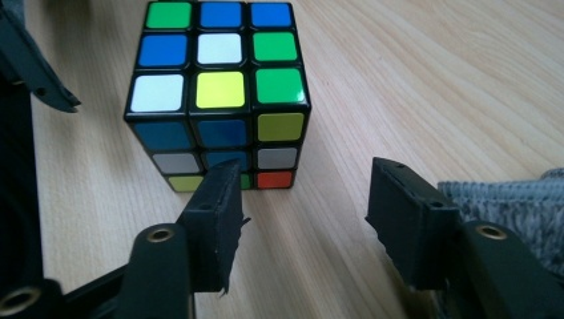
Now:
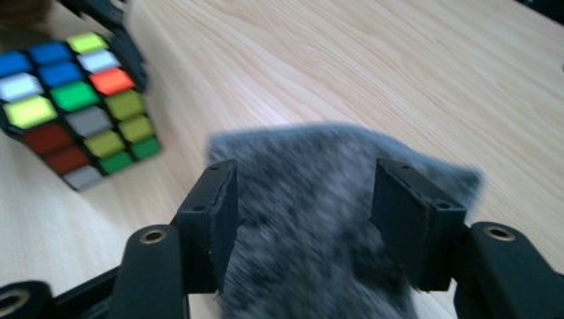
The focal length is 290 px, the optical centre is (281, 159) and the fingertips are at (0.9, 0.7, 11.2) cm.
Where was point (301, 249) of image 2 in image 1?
out of view
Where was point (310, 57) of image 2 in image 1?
[487, 50]
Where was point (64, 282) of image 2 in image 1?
out of view
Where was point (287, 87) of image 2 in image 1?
[463, 89]
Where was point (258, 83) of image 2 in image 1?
[423, 81]
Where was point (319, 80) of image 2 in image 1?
[505, 83]
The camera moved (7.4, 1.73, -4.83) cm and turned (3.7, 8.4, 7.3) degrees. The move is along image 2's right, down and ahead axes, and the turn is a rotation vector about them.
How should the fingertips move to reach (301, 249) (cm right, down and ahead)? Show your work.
Match in image 1: out of view, so can't triangulate
Depth by eye: about 15.7 cm
Right of the camera = (x - centre x) * depth / focal length = (301 - 281) * 15.7 / 290 = 1.1 cm
Down from the camera = (y - centre y) * depth / focal length = (249 - 159) * 15.7 / 290 = 4.9 cm
Offset = (right, down, depth) - fingertips = (1.1, 4.9, 15.7) - (0.9, 0.7, 11.2) = (0.2, 4.2, 4.5) cm
Between the fingers? no
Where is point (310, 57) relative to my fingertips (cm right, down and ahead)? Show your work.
Match in image 1: (487, 50)
Lens distortion: small
With the camera's turn undone = (487, 50) rotated by (-3.7, -8.4, -7.3) degrees = (413, 59)
Shift in x = 413 - 310 = 103 px
Pixels from centre = 413 - 281 = 132 px
Depth = (focal length * move right - pixels from centre * move ahead) / shift = (290 * 7.4 - 132 * (-4.83)) / 103 = (2146 - (-637.56)) / 103 = 2783.56 / 103 = 27.0 cm
Right of the camera = (x - centre x) * depth / focal length = (310 - 281) * 27.0 / 290 = 2.7 cm
Down from the camera = (y - centre y) * depth / focal length = (57 - 159) * 27.0 / 290 = -9.5 cm
Offset = (right, down, depth) - fingertips = (2.7, -9.5, 27.0) - (0.9, 0.7, 11.2) = (1.8, -10.2, 15.8) cm
Between the fingers? no
